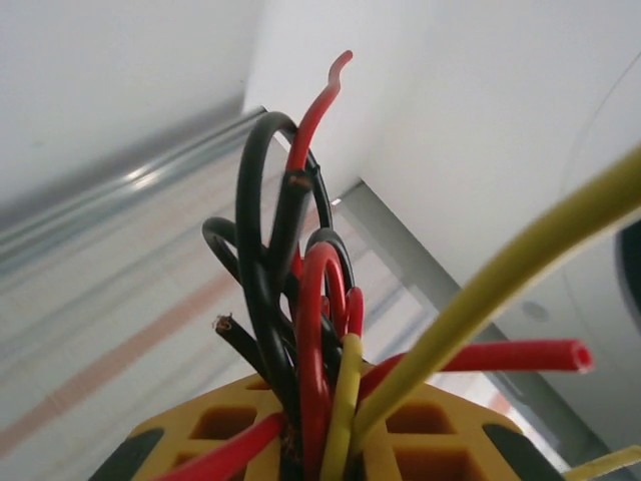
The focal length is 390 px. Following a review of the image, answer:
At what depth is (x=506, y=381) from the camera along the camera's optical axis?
2.254 m

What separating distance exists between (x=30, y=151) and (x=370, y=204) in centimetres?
209.7

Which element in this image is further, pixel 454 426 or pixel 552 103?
pixel 552 103

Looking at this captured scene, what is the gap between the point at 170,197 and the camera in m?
0.748

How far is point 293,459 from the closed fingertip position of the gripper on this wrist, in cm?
2.6

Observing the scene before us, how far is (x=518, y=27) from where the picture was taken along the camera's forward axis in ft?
4.066

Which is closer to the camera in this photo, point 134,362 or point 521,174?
point 134,362

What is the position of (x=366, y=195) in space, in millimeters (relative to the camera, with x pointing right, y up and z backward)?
(324, 274, -2553)

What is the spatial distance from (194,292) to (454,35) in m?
1.307

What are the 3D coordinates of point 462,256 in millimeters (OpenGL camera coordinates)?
(823, -102, -2201)

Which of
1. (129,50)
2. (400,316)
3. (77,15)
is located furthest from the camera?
(400,316)

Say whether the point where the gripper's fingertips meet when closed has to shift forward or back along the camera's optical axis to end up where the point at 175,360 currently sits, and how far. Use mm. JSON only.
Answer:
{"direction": "forward", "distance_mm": 546}

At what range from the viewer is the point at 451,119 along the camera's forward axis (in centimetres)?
165.9

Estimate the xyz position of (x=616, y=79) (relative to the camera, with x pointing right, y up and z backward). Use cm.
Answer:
(89.3, 47.1, -115.0)

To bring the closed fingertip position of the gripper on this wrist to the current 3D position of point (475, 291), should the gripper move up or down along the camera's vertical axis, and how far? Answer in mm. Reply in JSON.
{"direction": "up", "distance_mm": 28}

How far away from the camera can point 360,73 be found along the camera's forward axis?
1241 mm

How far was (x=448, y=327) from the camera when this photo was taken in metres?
0.051

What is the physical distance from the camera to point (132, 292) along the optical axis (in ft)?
2.170

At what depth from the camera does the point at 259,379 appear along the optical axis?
0.084m

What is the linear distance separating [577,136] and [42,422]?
5.334 feet

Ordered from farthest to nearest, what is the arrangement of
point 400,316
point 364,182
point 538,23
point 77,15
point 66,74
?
point 364,182 → point 538,23 → point 400,316 → point 66,74 → point 77,15

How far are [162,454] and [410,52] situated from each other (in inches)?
60.68

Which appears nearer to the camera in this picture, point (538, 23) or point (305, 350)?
point (305, 350)

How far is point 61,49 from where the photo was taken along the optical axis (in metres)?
0.502

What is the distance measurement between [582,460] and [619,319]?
3.447 ft

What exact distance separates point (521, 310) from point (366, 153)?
120.3 centimetres

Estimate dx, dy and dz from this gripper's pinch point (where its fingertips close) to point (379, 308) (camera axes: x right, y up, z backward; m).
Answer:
(0.124, -0.106, -0.687)
